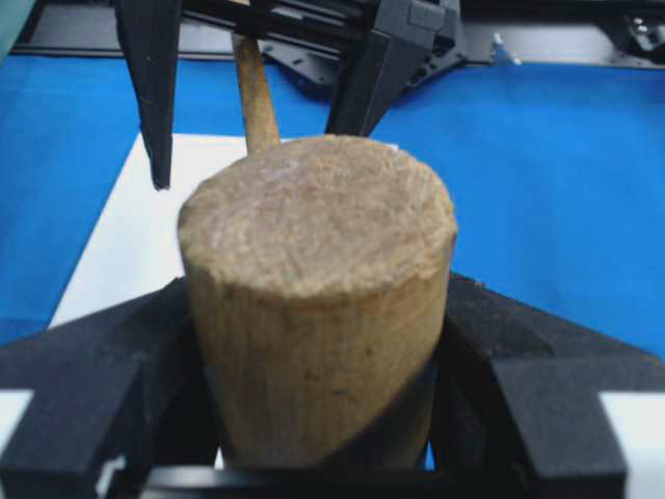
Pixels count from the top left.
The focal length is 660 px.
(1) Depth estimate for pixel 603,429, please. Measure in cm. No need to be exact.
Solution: Depth: 8 centimeters.
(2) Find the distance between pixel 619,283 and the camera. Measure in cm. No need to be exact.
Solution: 45 centimeters from the camera.
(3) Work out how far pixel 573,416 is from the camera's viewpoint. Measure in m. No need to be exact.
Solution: Its depth is about 0.09 meters.
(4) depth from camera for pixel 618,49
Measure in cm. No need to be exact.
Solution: About 70 centimeters.
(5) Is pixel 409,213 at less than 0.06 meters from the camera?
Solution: No
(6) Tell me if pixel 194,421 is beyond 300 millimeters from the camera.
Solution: No
